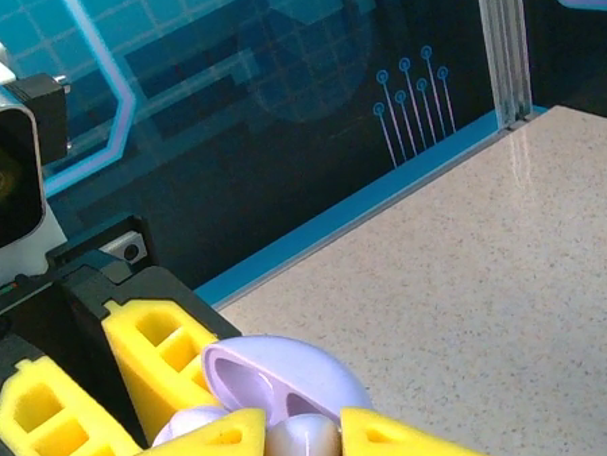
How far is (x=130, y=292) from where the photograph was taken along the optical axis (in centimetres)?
14.9

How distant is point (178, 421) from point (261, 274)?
1.915 ft

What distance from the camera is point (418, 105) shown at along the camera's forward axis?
762mm

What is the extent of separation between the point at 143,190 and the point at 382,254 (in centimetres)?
29.5

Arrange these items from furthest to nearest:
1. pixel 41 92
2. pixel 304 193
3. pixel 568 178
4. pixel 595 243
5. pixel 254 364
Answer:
pixel 304 193, pixel 568 178, pixel 595 243, pixel 41 92, pixel 254 364

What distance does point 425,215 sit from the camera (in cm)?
65.8

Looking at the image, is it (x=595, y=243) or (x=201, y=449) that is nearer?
(x=201, y=449)

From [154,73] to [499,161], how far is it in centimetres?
44.5

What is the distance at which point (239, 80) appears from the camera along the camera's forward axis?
0.63 m

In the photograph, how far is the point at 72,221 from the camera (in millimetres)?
610

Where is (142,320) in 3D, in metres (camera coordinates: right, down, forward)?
(-0.044, 0.025, 0.144)

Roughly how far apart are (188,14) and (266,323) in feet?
1.16

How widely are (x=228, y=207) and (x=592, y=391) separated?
1.501 feet

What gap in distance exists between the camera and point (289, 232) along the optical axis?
74.7cm

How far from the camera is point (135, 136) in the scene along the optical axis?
23.84 inches

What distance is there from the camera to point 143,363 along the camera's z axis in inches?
5.32

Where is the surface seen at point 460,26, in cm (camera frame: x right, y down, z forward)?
(21.8, -28.0, 74.0)

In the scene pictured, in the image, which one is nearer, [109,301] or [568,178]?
[109,301]

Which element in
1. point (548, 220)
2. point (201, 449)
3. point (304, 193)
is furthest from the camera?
point (304, 193)

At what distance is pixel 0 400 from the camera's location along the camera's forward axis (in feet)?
0.39

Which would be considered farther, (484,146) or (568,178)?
(484,146)

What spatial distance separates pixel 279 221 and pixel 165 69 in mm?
253

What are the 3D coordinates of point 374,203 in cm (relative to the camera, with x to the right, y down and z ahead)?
(9.8, -3.4, 73.6)
